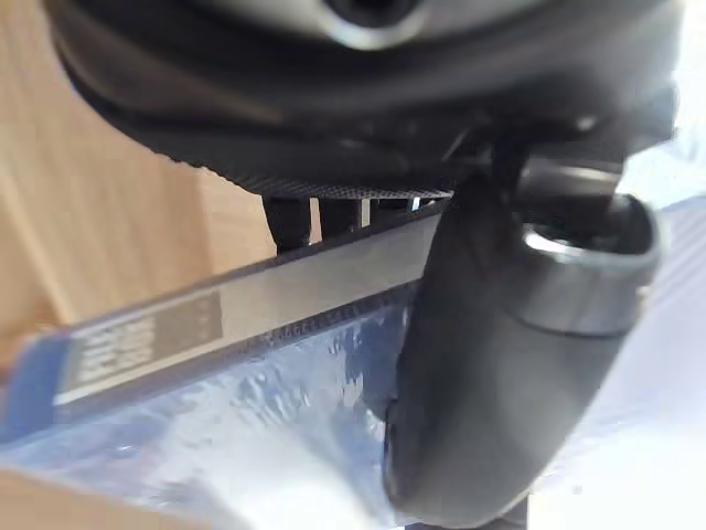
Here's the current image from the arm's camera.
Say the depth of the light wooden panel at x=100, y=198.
17.7 inches
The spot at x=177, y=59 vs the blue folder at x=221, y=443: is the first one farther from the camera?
Nope
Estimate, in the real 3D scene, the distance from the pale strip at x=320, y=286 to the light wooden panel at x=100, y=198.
20.4 inches
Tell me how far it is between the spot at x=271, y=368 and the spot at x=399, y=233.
2.0 inches
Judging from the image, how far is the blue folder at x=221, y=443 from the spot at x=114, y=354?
1.4 inches
